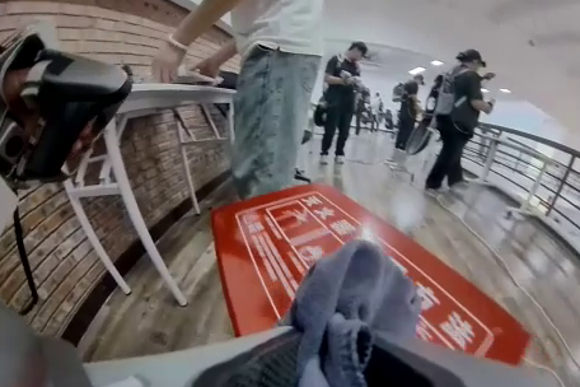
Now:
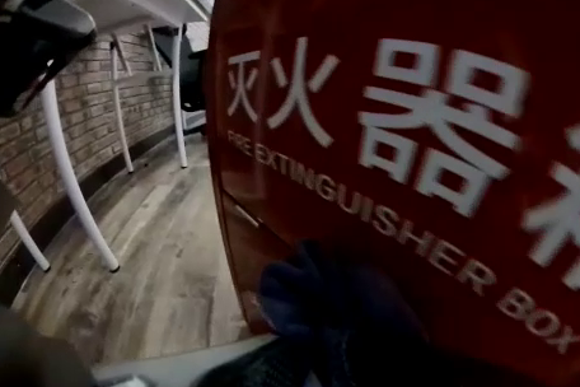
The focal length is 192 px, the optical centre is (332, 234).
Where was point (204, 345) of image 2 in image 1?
hidden
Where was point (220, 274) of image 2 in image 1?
hidden
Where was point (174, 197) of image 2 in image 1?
hidden
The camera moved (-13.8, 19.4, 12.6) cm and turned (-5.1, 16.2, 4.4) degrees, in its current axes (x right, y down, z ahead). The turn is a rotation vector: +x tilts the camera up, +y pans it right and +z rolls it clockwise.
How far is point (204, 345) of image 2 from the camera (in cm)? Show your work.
In image 1: hidden, so can't triangulate
Depth by eye ≈ 32.7 cm
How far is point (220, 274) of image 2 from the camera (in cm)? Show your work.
In image 1: hidden, so can't triangulate
Depth by eye ≈ 47.2 cm
